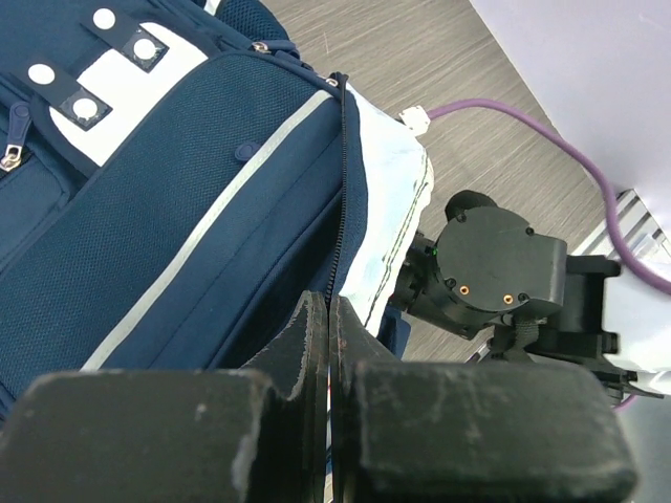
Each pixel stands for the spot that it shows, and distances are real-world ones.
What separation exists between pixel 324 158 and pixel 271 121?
0.140ft

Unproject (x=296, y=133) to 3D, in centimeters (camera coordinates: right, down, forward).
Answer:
(-2.2, -6.7, 22.9)

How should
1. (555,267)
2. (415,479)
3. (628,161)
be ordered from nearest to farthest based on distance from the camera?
(415,479) → (555,267) → (628,161)

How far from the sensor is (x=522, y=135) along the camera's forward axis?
0.549 meters

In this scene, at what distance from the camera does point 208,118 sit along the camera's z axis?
24.6cm

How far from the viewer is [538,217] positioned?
53.2 centimetres

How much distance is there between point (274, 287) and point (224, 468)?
184mm

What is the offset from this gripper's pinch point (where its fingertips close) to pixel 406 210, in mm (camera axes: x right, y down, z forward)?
(36, -38, 41)

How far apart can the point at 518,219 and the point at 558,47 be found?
0.453 m

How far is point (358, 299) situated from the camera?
0.532ft

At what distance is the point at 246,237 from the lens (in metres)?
0.215

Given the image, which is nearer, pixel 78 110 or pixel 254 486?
pixel 254 486

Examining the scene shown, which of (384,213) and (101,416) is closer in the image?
(101,416)

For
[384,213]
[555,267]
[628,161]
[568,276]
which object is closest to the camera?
[384,213]

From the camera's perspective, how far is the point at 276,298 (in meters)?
0.215

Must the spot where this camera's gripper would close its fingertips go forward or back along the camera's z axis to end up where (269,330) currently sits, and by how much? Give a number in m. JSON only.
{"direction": "forward", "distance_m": 0.068}

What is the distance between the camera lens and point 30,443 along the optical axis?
3.0 centimetres

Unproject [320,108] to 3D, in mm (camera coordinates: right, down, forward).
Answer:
(-9, -82, 233)

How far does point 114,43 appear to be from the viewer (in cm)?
29.2

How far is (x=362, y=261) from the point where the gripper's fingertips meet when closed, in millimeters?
29

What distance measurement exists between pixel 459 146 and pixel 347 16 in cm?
20.7

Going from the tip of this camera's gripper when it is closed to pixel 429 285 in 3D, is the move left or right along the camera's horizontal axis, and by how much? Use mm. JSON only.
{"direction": "right", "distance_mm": 58}

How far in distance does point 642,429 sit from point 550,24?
0.529 meters

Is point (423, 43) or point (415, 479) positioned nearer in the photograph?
point (415, 479)

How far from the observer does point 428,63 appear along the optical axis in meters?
0.516

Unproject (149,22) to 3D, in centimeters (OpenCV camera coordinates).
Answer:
(-13.9, -17.2, 30.3)

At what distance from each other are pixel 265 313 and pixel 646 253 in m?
0.608
